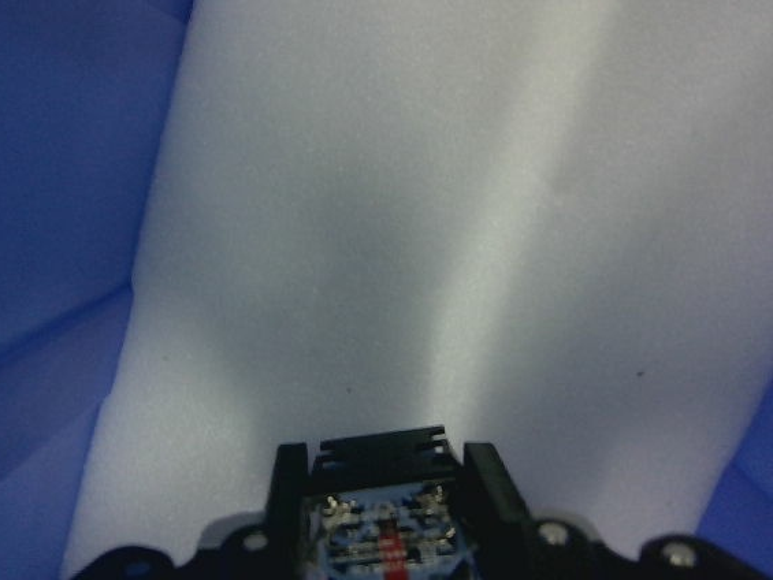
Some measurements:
Does the end effector have to travel left to line up with the white foam sheet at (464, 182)? Write 1 for yes and 0 for no. 0
How far above or below the gripper's pointing line does the white foam sheet sit in the in-hand camera? Roughly is fine. up by 7 centimeters
How much more must the gripper move forward for its fingers to be level with the white foam sheet? Roughly is fine. 2 centimeters
